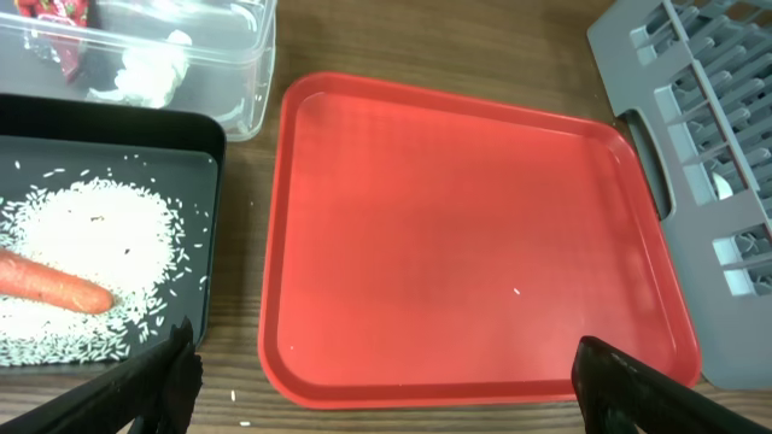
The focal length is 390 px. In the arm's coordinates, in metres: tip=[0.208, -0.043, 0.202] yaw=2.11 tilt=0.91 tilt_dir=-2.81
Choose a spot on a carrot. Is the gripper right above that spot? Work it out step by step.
Carrot: at (30, 281)
Going straight down, the gripper lands at: (308, 381)
Error right in the picture ≈ -0.179 m
Error up in the picture ≈ 0.055 m
Picture right, in the arm's axes = (cos(yaw), sin(yaw)) = (cos(2.11), sin(2.11)) = (-0.513, 0.858)
Picture up, in the arm's axes = (-sin(yaw), cos(yaw)) = (-0.858, -0.513)
Move = error right * picture right + error up * picture up = -0.179 * (-0.513, 0.858) + 0.055 * (-0.858, -0.513) = (0.045, -0.182) m
New position = tip + move = (0.208, -0.043) + (0.045, -0.182) = (0.253, -0.225) m
Distance to move = sqrt(0.045^2 + (-0.182)^2) = 0.187 m
Lined up (within 0.02 m)? 0.187 >= 0.02, so no
